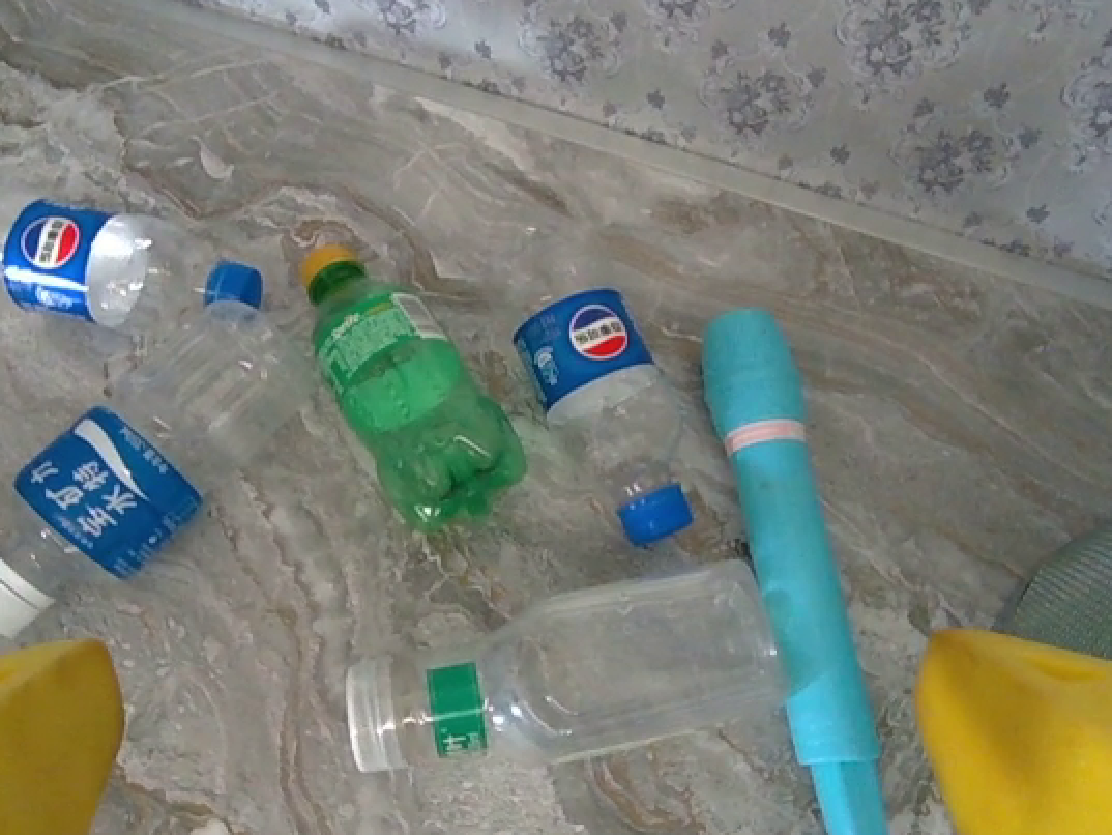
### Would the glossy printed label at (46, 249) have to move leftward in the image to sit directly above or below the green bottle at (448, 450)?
no

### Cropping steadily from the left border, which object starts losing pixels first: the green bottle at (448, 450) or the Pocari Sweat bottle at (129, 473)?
the Pocari Sweat bottle

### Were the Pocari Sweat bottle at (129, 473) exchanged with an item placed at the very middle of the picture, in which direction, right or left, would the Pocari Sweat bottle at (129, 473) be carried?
right

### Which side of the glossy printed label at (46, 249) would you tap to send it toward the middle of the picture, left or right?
left

